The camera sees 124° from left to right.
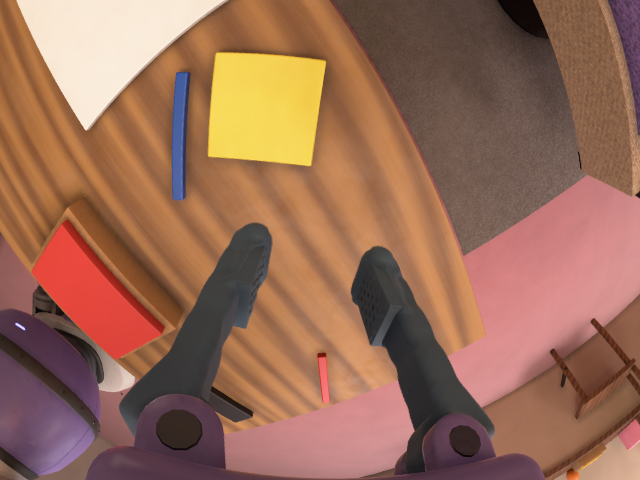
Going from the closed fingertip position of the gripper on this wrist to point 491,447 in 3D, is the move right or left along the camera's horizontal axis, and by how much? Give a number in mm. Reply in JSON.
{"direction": "right", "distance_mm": 45}

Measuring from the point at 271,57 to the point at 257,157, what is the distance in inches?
3.68

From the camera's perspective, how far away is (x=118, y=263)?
29.2 cm

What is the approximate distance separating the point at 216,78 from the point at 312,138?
0.10m

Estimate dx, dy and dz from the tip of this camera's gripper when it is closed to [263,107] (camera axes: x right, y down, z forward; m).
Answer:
(-0.047, -0.129, 0.108)

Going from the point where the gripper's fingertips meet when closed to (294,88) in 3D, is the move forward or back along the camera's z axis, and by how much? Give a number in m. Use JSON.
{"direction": "forward", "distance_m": 0.101}

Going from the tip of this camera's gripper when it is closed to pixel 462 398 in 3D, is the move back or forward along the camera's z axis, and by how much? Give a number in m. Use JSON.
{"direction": "back", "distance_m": 0.066}

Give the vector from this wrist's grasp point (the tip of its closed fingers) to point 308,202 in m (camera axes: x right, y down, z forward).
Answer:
(-0.009, -0.049, 0.164)

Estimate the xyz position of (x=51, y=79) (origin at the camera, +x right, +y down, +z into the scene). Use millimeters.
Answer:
(-314, -188, 207)

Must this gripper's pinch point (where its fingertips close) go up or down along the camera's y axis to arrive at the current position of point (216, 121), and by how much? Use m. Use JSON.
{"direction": "up", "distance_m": 0.120}

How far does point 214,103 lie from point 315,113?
93 millimetres

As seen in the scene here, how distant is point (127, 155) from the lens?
263mm

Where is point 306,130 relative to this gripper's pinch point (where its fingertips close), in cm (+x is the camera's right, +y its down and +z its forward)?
(-0.9, -11.0, 11.9)

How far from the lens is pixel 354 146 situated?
0.28 m

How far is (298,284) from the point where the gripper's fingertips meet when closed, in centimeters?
21.6

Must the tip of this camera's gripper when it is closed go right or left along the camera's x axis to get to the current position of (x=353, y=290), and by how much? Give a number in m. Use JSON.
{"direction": "right", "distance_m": 0.019}

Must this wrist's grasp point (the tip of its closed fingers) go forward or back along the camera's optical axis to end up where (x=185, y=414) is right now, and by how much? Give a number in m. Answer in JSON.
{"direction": "back", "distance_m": 0.088}

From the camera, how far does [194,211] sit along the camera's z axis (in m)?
0.30

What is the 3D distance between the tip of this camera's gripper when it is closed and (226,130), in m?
0.18

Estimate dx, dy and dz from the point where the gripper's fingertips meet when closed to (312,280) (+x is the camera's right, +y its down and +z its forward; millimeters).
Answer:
(-6, 36, 209)
